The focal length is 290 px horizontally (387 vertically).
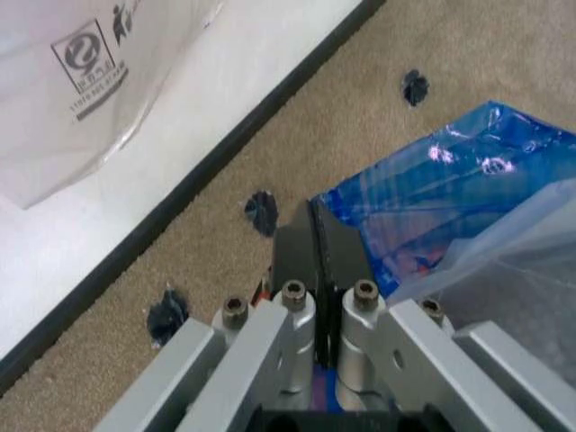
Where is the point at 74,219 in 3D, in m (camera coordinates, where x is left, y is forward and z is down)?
(0.210, 0.289, 0.001)

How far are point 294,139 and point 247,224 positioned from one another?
0.458 ft

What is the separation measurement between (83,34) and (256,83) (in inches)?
11.13

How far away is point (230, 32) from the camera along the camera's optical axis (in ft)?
0.996

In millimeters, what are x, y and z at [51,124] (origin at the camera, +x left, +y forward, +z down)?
(129, 160, -39)

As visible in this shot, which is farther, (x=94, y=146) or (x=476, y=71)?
(x=476, y=71)

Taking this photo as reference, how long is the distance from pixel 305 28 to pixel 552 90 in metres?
0.529

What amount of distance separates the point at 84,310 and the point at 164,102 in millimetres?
269

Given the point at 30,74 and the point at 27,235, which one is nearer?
the point at 30,74

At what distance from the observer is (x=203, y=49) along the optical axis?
0.287m

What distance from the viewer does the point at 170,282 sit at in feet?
1.412

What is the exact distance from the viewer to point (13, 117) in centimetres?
14.5

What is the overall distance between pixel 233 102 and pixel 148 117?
0.430ft

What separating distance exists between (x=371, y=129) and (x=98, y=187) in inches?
16.79

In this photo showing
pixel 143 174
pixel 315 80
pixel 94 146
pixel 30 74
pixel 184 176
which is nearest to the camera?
pixel 30 74

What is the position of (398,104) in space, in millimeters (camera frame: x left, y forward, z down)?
(-212, 543, -158)

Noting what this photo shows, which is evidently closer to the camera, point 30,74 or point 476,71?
point 30,74

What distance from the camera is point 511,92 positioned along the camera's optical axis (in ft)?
1.870

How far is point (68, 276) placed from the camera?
0.342 meters

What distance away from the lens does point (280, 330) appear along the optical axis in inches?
3.01

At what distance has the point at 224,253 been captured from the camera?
0.449 m

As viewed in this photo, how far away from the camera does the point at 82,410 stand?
384mm

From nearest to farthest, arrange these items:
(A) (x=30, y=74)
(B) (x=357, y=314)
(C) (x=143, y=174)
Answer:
(B) (x=357, y=314) → (A) (x=30, y=74) → (C) (x=143, y=174)
